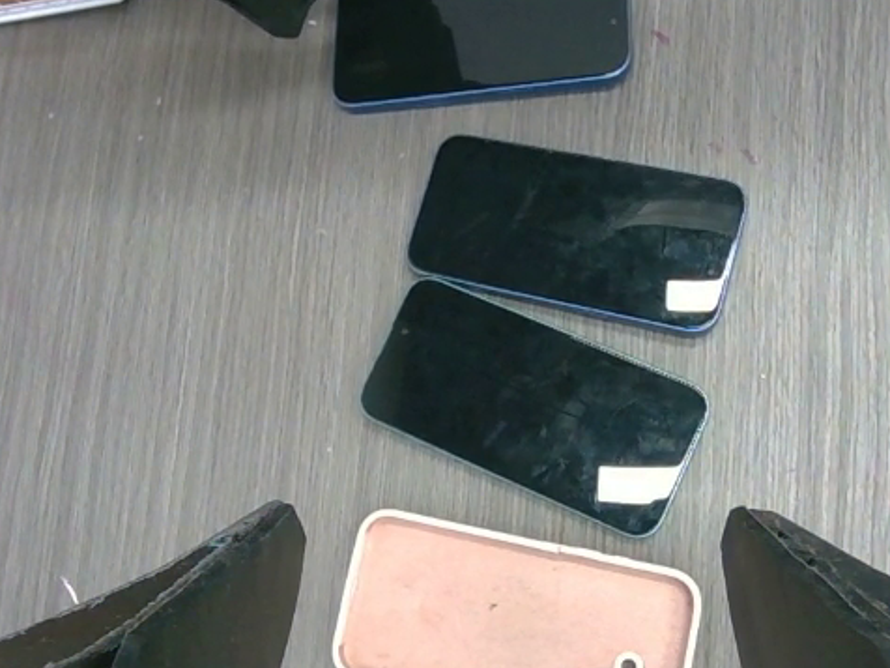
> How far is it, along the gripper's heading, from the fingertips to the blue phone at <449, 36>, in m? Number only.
0.314
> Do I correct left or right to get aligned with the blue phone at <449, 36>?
left
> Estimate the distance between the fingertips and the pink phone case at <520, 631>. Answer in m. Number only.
0.210
